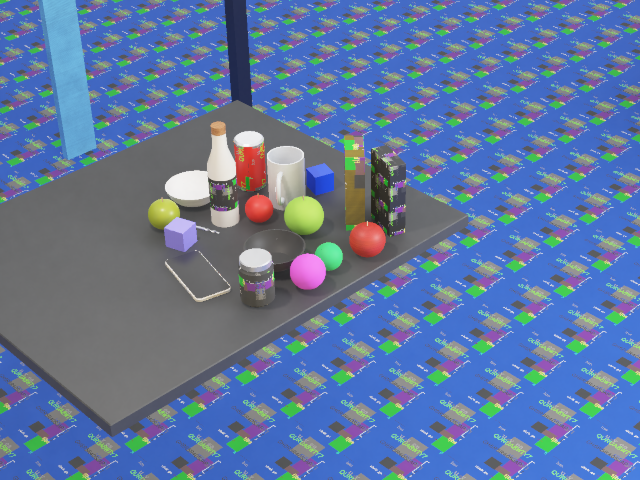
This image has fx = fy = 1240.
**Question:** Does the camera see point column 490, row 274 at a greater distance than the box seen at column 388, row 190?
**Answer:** yes

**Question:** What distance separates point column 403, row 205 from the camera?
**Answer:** 8.4 feet

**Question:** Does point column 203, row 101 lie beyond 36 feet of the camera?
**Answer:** no

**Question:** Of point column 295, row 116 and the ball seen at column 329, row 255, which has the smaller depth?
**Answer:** the ball seen at column 329, row 255

